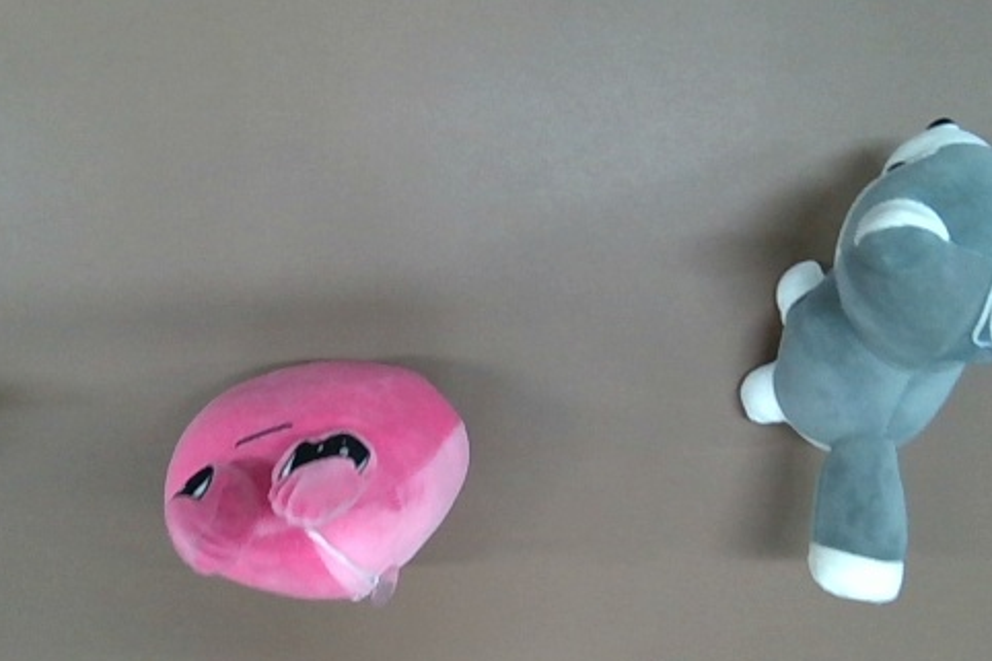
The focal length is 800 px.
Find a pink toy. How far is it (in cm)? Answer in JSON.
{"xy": [315, 476], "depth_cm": 38.5}
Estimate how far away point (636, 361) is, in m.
0.55
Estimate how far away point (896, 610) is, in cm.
59.2
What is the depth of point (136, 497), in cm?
58.9
